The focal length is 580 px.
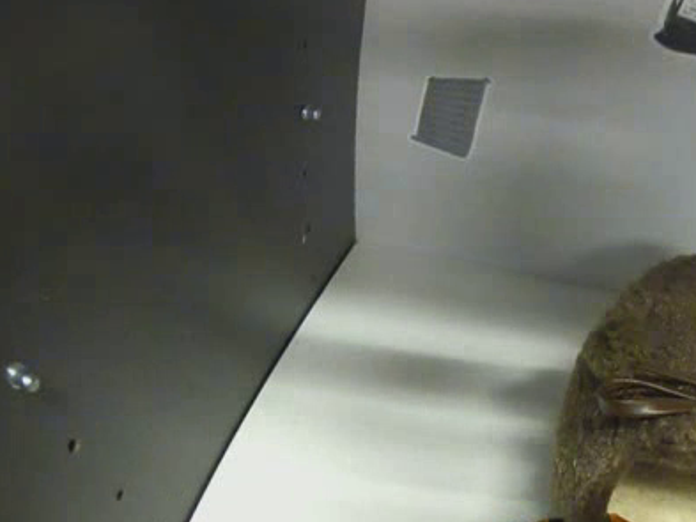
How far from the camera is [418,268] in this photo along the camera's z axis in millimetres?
350

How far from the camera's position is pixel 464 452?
234 mm

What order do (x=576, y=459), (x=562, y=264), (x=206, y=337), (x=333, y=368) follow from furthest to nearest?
(x=562, y=264)
(x=333, y=368)
(x=206, y=337)
(x=576, y=459)

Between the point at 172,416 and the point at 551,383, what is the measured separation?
184mm

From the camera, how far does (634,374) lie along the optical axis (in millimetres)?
147

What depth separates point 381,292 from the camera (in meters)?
0.331

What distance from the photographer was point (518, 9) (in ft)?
0.817

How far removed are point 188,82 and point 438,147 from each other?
190 millimetres

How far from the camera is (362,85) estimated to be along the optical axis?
0.306 metres

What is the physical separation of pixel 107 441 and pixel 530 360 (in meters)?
0.215

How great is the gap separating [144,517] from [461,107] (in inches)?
10.41

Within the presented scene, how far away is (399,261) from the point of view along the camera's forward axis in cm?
35.5

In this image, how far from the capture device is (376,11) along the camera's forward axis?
27.6 centimetres

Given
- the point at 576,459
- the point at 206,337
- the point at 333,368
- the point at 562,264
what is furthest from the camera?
the point at 562,264

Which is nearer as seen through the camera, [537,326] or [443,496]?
[443,496]

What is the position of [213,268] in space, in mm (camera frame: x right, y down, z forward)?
(-49, 3, 200)

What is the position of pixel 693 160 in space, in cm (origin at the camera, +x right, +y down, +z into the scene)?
(18.2, -6.5, 25.9)

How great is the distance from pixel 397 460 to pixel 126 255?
15.2 centimetres

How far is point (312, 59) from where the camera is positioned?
0.232 metres

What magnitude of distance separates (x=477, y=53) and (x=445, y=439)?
21.6 cm

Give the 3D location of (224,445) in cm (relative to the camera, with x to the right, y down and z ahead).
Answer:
(-6.0, 8.7, 23.4)

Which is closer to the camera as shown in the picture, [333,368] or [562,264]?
[333,368]

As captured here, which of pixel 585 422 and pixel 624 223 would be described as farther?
pixel 624 223
